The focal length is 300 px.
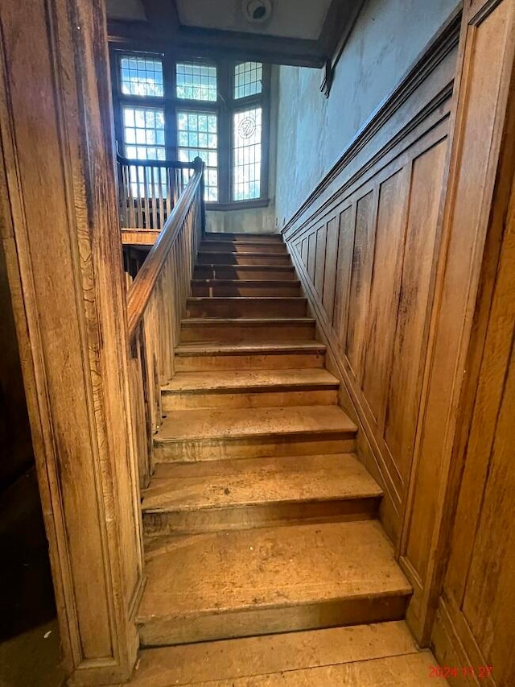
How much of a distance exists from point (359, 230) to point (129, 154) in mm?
6864

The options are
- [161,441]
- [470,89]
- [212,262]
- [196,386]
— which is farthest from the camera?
[212,262]

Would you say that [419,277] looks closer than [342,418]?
Yes

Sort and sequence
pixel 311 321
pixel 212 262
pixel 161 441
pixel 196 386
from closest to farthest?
pixel 161 441 < pixel 196 386 < pixel 311 321 < pixel 212 262

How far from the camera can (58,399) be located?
76cm

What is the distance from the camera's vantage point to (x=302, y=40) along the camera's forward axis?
7.03 ft

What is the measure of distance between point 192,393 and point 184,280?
42.4 inches

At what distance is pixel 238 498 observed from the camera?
1.32m

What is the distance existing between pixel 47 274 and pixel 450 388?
114 centimetres

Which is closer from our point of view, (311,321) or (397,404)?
(397,404)

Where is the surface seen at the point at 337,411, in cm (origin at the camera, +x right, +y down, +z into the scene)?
(50, 42, 184)

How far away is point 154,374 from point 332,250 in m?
1.49

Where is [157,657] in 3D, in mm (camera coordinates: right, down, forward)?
(-336, 1053, 995)

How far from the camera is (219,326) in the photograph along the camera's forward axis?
2389mm

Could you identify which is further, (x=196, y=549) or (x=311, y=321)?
(x=311, y=321)

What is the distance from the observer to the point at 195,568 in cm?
115

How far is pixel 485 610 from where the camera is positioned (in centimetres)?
83

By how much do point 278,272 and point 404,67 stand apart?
2088 mm

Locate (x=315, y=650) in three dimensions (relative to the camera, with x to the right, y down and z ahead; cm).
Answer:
(20, 105, 102)

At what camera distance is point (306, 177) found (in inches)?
123

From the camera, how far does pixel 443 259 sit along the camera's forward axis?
3.03 feet

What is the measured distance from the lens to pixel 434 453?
0.98 m

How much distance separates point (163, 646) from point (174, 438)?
754mm
